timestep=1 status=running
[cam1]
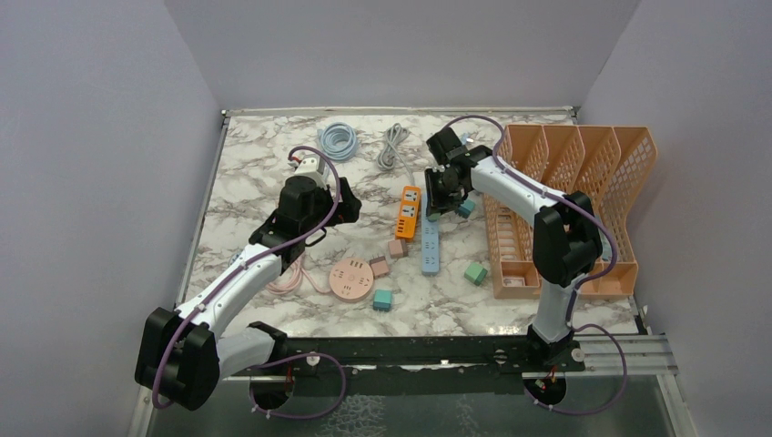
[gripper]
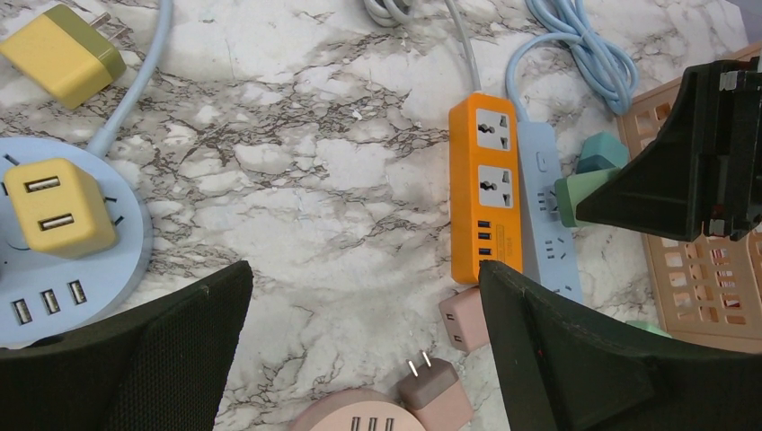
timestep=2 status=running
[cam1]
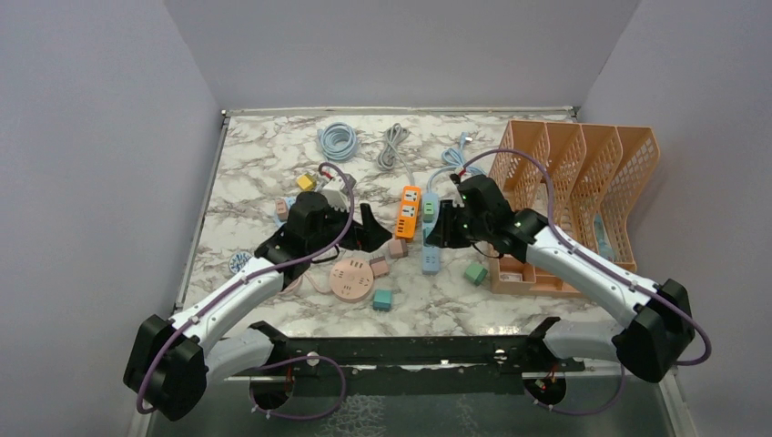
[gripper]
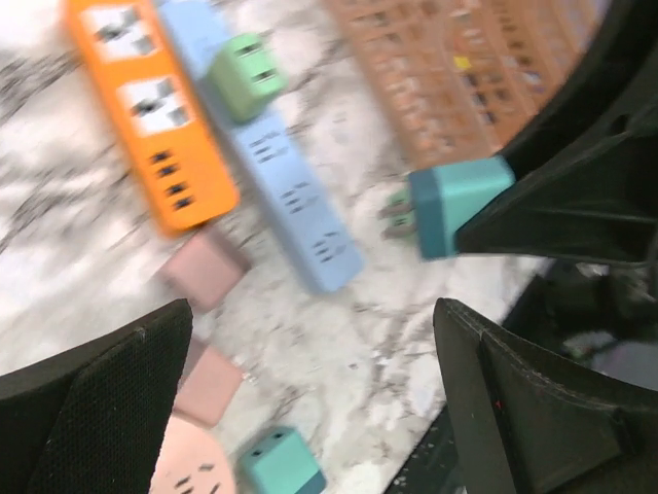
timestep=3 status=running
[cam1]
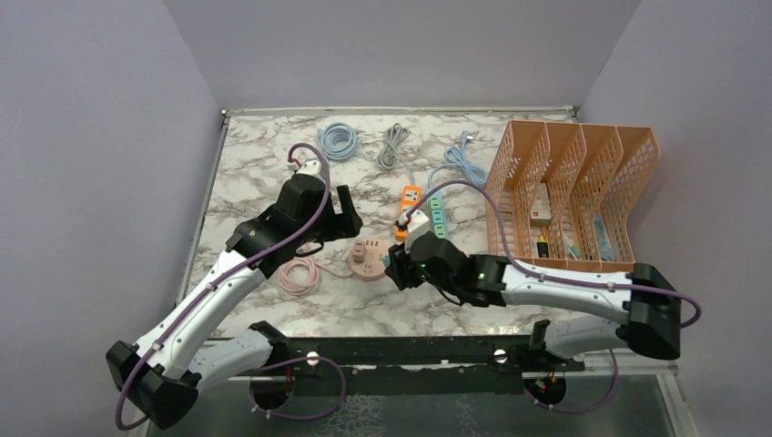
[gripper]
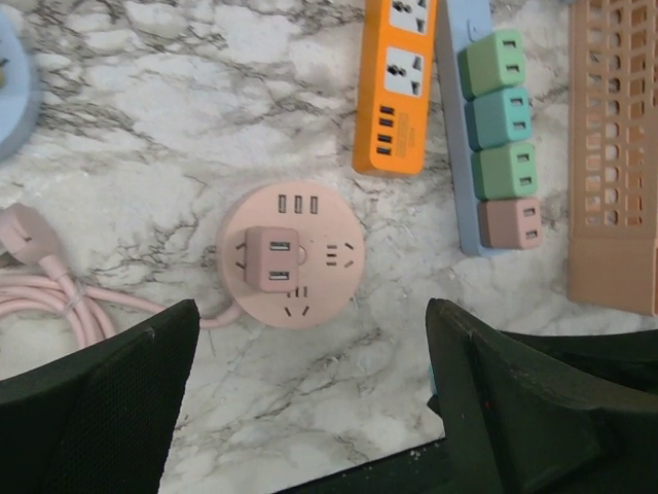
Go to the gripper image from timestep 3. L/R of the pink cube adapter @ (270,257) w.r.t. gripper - Left
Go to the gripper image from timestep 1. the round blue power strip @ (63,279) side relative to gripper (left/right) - Left
